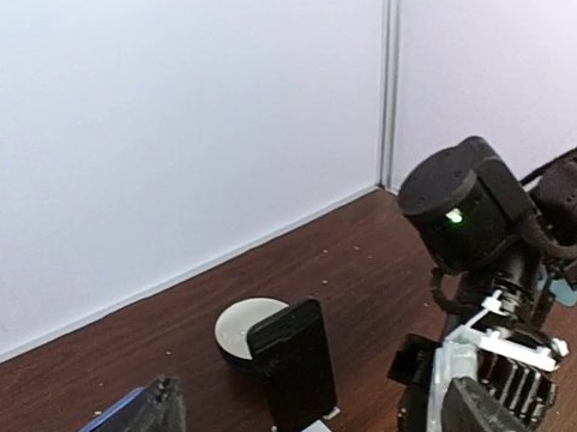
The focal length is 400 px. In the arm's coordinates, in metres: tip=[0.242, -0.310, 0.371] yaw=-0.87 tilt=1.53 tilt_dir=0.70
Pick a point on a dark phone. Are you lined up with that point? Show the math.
Dark phone: at (289, 343)
Going straight down, the gripper lands: below the image
Gap right in the image ≈ -0.023 m
Gap up in the image ≈ 0.171 m
Image right, in the arm's axes = (cos(yaw), sin(yaw)) = (cos(-0.87), sin(-0.87)) = (0.645, -0.764)
Image up, in the arm's axes = (-sin(yaw), cos(yaw)) = (0.764, 0.645)
Move = gap right * image right + gap up * image up = -0.023 * (0.645, -0.764) + 0.171 * (0.764, 0.645) = (0.116, 0.128) m
Target = tip + move = (0.242, -0.310) + (0.116, 0.128) = (0.358, -0.182) m
Distance to move = sqrt(0.116^2 + 0.128^2) = 0.173 m
Lined up (within 0.02 m)? 0.173 >= 0.02, so no
